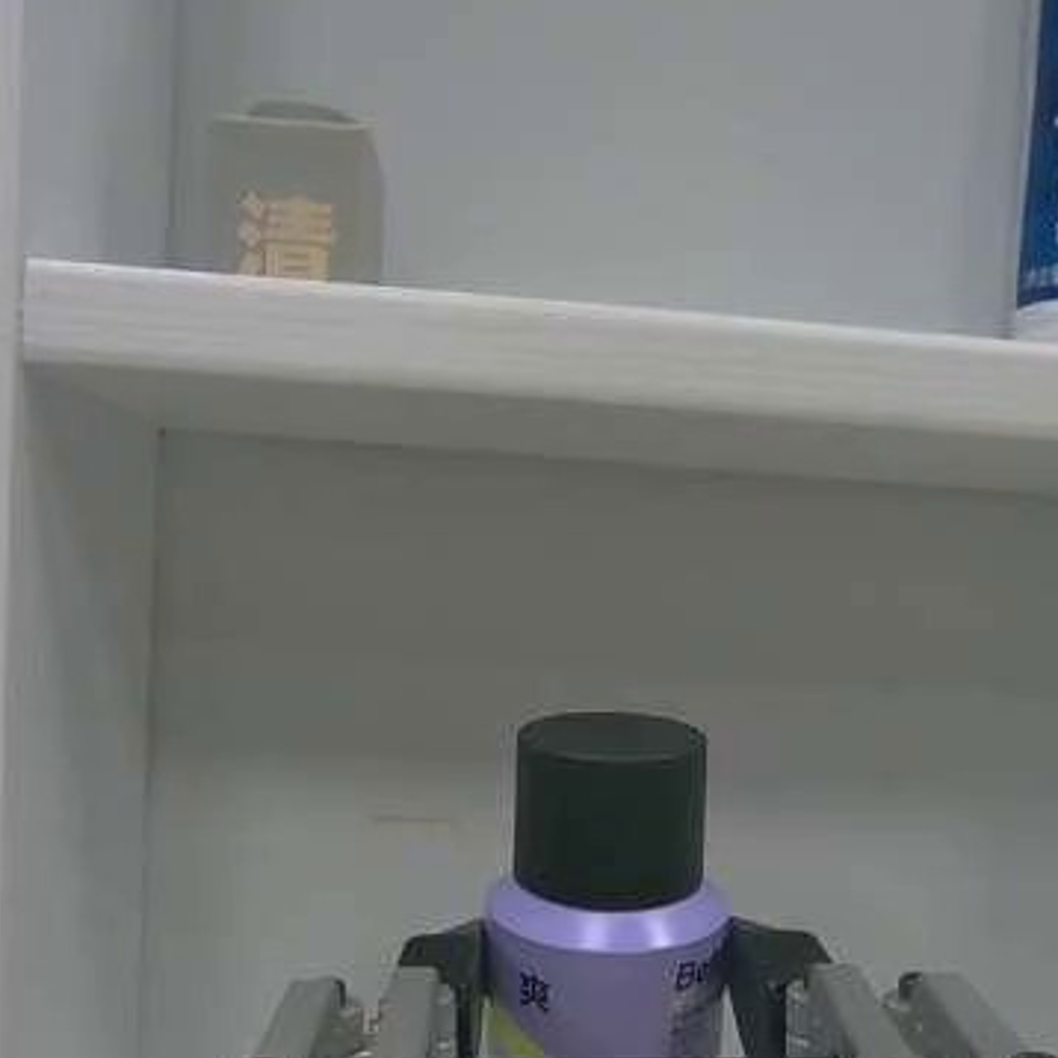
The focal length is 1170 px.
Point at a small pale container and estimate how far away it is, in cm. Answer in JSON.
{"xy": [297, 190], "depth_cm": 23.1}
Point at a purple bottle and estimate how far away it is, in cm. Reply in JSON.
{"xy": [607, 926], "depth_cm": 19.6}
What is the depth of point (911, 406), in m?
0.214
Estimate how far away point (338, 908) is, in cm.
30.3
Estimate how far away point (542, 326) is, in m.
0.205
